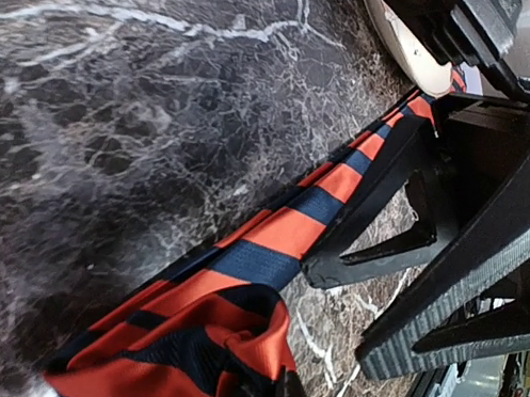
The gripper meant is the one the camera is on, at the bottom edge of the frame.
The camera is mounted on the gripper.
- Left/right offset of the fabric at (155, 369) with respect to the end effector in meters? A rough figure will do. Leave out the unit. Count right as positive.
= -0.03
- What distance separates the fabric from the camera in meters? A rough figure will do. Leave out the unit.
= 0.10
